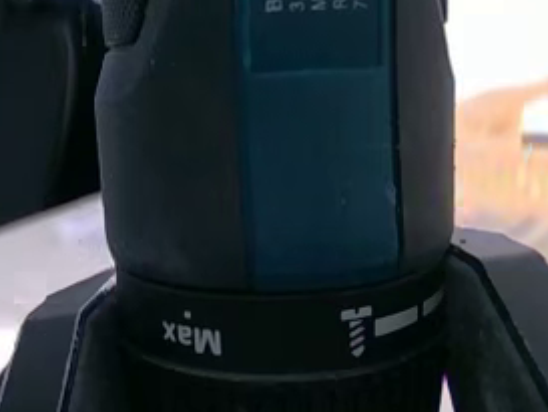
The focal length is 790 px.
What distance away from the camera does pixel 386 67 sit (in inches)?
2.79

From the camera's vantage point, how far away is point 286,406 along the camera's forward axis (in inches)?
3.00

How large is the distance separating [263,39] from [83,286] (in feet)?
0.12

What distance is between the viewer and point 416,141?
7.4cm

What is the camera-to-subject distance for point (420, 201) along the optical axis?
7.6cm

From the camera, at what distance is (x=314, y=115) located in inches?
2.76

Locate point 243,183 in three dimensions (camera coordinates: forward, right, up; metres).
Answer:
(0.070, -0.003, 0.002)

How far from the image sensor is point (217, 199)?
0.234ft

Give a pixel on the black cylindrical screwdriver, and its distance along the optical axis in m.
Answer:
(267, 59), 0.068 m

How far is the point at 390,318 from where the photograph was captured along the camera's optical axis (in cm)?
7.7

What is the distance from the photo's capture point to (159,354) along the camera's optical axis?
7.8 cm

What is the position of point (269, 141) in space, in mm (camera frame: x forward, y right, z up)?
(70, 0, 6)

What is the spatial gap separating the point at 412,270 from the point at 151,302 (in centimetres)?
2.6
